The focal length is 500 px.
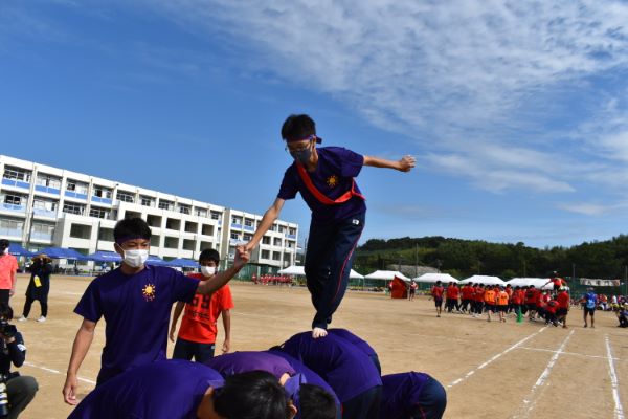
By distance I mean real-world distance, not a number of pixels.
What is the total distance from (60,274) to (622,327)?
175 feet

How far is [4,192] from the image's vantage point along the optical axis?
6059cm

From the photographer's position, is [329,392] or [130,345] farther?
[130,345]

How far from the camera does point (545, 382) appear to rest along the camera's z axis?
8336 mm

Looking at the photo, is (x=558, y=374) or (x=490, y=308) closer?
(x=558, y=374)

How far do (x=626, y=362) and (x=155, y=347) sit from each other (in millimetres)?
11800

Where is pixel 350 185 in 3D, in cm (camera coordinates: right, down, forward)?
(33, -22, 465)

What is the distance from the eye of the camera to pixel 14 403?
4.11 meters

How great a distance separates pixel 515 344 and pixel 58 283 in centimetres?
3113

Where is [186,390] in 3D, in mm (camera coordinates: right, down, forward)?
(-520, 738, 2059)

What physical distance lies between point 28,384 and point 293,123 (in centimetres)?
308

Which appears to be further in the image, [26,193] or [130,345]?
[26,193]

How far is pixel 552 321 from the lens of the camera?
23.3 meters

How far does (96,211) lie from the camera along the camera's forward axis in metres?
70.9

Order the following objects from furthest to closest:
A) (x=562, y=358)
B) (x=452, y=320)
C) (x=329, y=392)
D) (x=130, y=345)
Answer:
(x=452, y=320), (x=562, y=358), (x=130, y=345), (x=329, y=392)

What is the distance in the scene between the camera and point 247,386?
6.28ft

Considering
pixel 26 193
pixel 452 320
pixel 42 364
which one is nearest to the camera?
pixel 42 364

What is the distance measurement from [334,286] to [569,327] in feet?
72.2

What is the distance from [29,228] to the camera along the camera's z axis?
204ft

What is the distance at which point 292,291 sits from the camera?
50.4 meters

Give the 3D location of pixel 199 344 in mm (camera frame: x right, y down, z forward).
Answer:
(-1331, 1562, 5848)

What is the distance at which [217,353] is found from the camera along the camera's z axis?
9.21 m

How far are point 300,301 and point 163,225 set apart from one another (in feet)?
162
